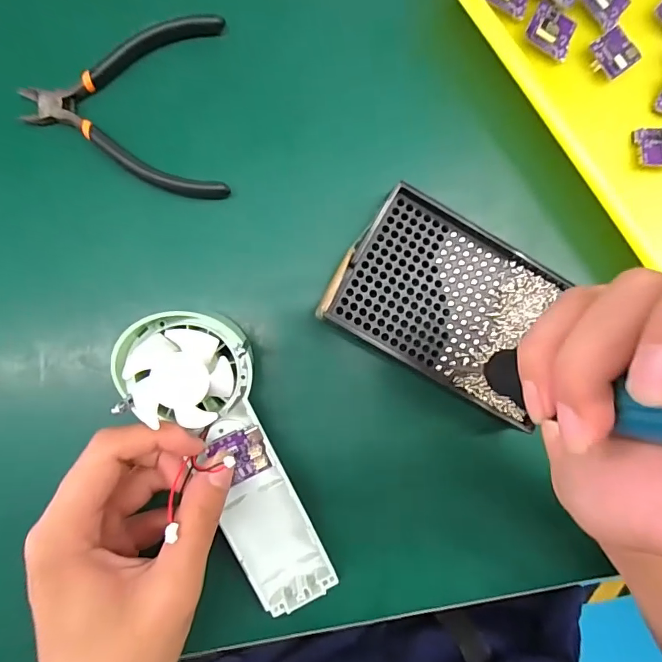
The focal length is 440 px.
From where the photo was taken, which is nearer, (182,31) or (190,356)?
(190,356)

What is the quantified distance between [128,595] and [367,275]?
0.19 metres

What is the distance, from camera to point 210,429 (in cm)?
23.5

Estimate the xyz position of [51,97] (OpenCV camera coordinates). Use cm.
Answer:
(-15.4, -12.9, 24.3)

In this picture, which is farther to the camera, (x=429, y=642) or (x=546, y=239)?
(x=429, y=642)

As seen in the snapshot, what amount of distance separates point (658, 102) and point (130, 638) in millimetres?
407

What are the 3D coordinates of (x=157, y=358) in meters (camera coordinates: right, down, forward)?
(-0.080, 0.013, 0.205)

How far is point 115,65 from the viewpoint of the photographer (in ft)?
0.83

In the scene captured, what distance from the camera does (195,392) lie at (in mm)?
207

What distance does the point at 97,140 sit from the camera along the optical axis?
0.25m

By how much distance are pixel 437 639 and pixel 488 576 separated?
0.334ft

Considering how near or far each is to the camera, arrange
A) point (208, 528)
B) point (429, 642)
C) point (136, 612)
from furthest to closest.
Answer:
point (429, 642), point (208, 528), point (136, 612)

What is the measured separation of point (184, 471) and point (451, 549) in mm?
173

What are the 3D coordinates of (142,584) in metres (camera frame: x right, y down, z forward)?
(-0.079, 0.107, 0.186)

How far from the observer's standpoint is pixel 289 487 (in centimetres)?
23.9

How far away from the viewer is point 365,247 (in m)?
0.25

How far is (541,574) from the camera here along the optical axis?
0.27m

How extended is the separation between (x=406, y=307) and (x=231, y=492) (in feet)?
0.47

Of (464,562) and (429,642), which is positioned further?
(429,642)

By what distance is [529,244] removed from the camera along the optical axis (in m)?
0.29

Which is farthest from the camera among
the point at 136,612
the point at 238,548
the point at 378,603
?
the point at 378,603

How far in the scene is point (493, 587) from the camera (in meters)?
0.27

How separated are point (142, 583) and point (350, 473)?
0.14 metres
